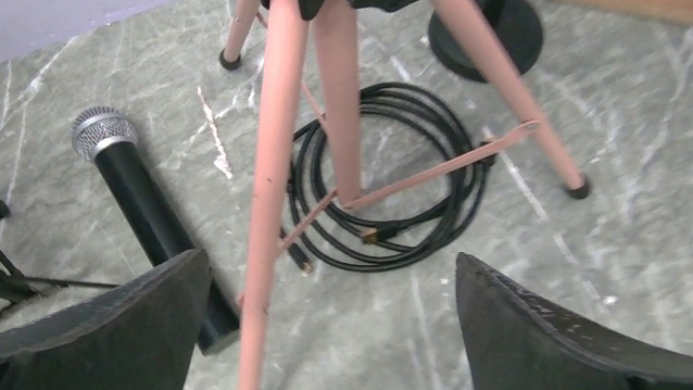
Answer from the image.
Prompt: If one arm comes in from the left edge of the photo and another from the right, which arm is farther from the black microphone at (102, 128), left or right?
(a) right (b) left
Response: (a)

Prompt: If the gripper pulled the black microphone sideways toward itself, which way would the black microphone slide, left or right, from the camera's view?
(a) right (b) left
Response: (a)

